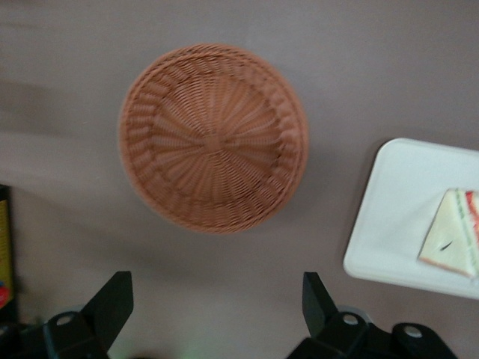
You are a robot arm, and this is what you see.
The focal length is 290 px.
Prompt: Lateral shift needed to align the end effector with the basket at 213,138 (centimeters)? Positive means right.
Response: -3.3

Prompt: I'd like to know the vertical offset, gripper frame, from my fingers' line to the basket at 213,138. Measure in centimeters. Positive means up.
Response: +7.2

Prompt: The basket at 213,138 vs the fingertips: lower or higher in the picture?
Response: higher

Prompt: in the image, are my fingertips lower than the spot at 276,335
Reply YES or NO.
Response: NO

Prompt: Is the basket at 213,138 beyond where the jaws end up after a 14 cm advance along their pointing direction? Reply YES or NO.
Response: YES

